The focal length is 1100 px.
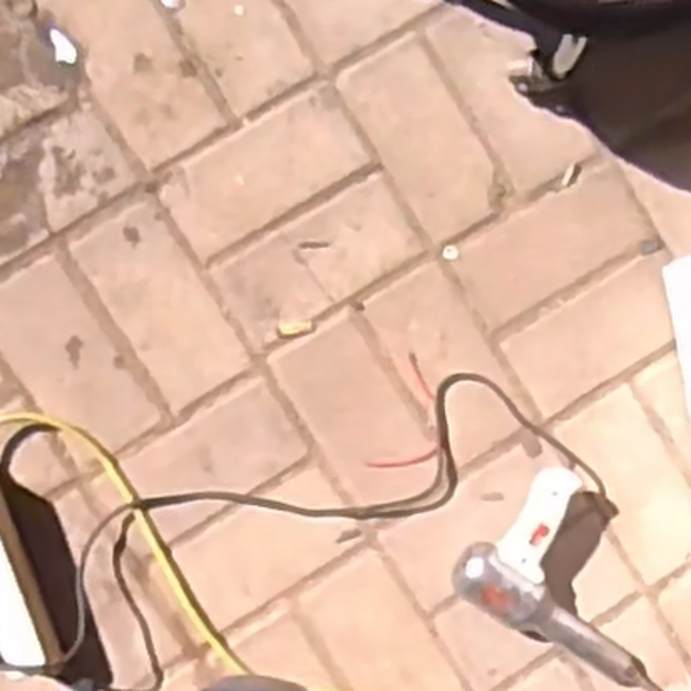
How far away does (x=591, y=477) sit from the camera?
1059 mm

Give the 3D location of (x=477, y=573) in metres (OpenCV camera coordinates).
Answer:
(0.121, 0.208, 0.991)

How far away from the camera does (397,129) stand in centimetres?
105.9

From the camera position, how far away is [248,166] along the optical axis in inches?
41.75

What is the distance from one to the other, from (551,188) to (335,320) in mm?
244

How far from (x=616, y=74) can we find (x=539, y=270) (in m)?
0.202

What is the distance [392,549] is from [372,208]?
326mm

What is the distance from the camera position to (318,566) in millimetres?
1045

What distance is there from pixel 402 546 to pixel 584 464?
0.195 m

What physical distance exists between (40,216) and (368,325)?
12.34 inches

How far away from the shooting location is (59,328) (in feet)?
3.453

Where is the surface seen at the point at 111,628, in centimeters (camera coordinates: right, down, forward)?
(-21.3, 26.1, 103.5)

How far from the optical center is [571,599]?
104.1 cm

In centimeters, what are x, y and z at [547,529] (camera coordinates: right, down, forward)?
(18.7, 17.0, 99.4)

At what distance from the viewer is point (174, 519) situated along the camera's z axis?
1051mm

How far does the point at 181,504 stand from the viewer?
41.41 inches

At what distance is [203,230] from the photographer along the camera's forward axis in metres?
1.056

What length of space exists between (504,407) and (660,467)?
16.7 centimetres
